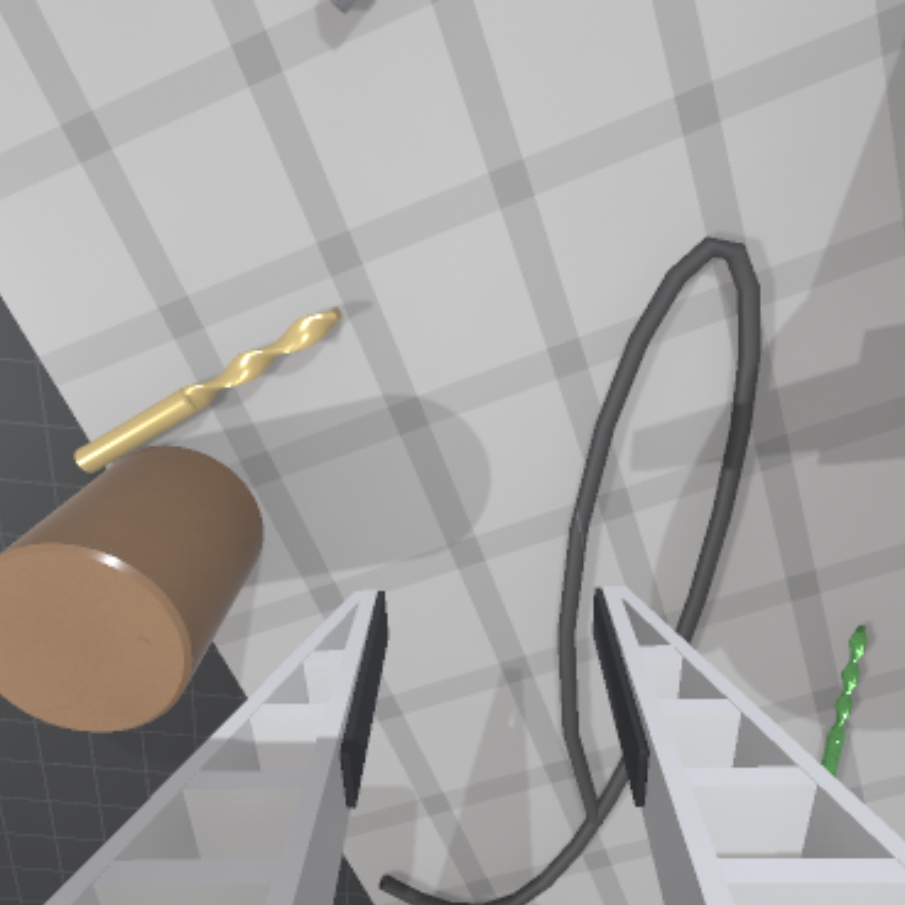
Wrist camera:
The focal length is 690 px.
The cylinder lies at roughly 10.6 cm from the camera.
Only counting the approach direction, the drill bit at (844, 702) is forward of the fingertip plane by 4.1 cm.
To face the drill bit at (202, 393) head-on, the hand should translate 5.6 cm to the left and 2.2 cm up.
